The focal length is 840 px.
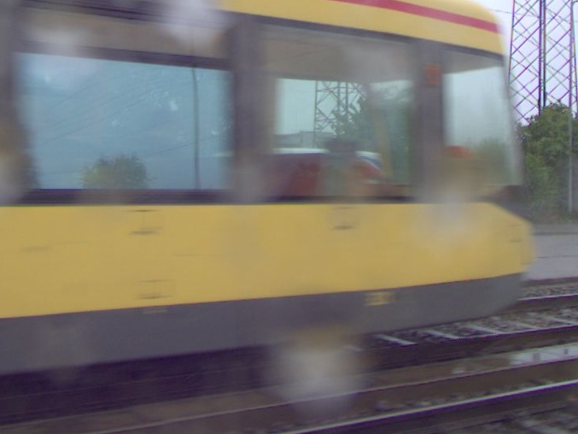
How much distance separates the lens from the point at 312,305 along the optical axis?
6.27m

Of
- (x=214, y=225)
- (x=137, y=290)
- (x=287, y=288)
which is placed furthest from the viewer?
(x=287, y=288)

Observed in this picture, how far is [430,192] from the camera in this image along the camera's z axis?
696cm

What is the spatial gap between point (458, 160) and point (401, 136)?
0.58 m

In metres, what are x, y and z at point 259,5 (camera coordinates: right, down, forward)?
(-0.22, -1.44, 5.89)

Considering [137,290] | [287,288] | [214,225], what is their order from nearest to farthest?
[137,290] → [214,225] → [287,288]

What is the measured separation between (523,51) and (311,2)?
251 centimetres

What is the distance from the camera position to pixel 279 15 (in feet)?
19.8

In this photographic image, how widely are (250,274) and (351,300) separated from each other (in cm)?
96

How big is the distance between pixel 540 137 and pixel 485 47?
0.96m

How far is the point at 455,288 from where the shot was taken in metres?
7.21

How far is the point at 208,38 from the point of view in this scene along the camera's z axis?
5.69 metres

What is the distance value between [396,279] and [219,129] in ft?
6.40

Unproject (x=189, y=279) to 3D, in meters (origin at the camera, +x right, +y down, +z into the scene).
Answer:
(-0.67, 0.40, 5.62)

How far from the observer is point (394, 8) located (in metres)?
6.76

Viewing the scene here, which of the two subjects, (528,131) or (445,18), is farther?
(528,131)

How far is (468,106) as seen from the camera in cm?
710

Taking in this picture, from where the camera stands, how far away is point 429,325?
7.53 metres

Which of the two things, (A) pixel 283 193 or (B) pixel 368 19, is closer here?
(A) pixel 283 193

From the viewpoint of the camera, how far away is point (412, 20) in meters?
6.84

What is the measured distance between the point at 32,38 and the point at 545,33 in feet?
15.6

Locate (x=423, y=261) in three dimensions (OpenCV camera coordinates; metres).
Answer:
(1.06, 0.34, 6.98)

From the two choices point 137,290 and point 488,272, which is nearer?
point 137,290
